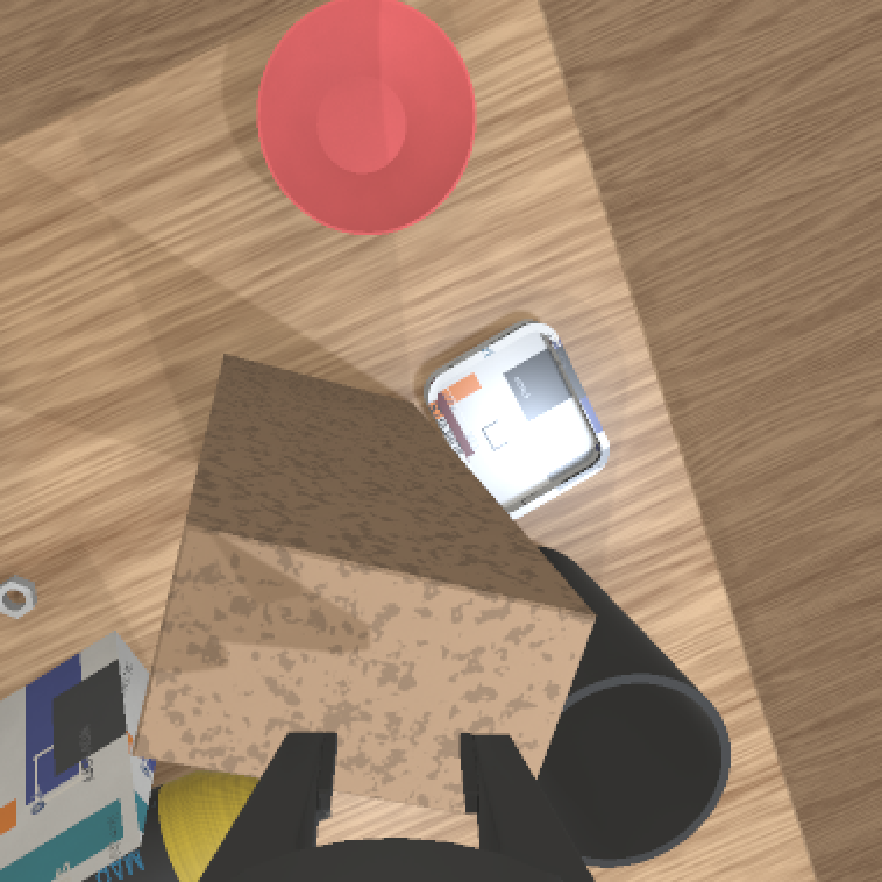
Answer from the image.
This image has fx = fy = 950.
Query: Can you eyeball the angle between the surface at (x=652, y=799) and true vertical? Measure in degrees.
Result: 0 deg
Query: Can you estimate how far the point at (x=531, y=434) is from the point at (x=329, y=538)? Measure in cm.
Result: 25.9cm
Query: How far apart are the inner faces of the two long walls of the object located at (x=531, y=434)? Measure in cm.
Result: 5.7cm
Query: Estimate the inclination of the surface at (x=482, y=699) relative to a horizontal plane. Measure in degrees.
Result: 0 deg
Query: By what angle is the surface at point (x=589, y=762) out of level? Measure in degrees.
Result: 90 deg
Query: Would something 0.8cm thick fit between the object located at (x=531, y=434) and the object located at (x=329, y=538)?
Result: no
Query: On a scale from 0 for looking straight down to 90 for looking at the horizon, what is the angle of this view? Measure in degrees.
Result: 17 deg
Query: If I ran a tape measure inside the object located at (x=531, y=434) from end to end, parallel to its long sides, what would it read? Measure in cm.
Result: 7.0cm
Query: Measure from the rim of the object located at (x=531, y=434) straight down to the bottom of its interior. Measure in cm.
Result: 0.9cm
